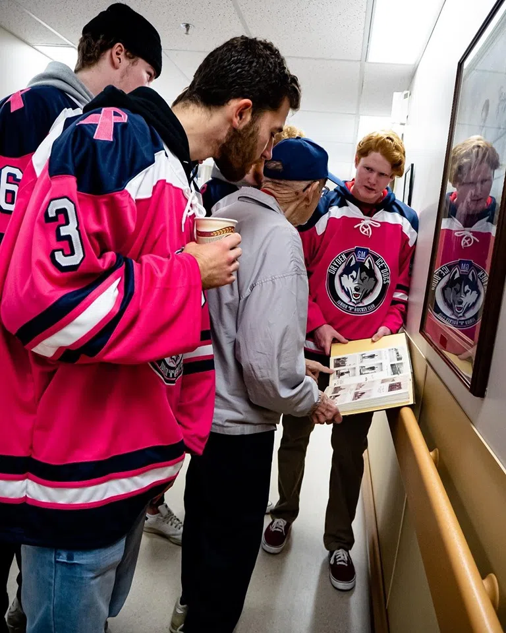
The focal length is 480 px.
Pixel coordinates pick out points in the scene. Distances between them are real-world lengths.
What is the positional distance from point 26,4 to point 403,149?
8.26 ft

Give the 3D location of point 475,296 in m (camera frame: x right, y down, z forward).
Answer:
(0.51, -0.05, 1.12)

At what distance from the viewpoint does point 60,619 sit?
872 mm

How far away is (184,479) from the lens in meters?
2.82

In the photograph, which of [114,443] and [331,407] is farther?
[331,407]

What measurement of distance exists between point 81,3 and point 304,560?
331 cm

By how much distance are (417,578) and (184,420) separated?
36.1 inches

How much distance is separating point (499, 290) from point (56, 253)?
84cm

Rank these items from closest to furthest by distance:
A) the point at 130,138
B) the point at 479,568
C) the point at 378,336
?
the point at 130,138
the point at 479,568
the point at 378,336

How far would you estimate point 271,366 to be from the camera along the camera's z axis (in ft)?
4.27

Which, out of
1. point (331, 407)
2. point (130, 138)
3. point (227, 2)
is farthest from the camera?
point (227, 2)

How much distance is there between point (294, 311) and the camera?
130cm

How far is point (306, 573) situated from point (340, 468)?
494 millimetres

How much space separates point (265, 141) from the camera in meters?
1.10

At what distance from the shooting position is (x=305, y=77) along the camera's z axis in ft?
12.2

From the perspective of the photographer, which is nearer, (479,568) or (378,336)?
(479,568)

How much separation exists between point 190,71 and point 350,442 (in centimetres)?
341

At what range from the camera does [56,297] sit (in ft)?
2.29

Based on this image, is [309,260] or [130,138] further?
[309,260]

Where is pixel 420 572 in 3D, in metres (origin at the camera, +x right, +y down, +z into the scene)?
(0.49, 0.75, 1.41)

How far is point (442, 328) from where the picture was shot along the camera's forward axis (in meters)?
1.40

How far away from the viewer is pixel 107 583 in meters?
0.93

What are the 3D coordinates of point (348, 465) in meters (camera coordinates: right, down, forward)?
(0.42, 0.66, 2.13)
